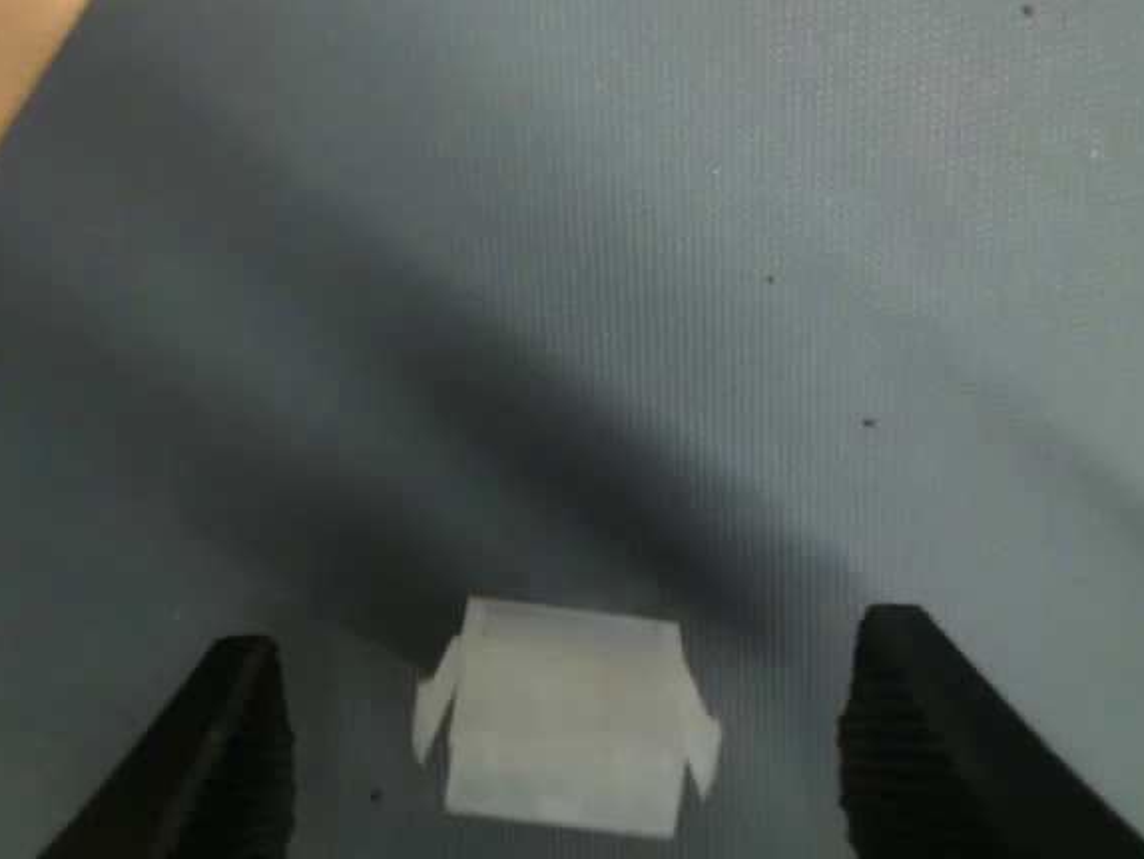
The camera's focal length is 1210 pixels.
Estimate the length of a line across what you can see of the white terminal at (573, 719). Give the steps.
Real span ≈ 3.7 cm
Edges: (414, 699), (721, 738)
Span in the image = √((721 − 414)² + (738 − 699)²) = 309 px
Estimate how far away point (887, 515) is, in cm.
13.8
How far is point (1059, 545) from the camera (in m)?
0.14
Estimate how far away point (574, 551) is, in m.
0.14
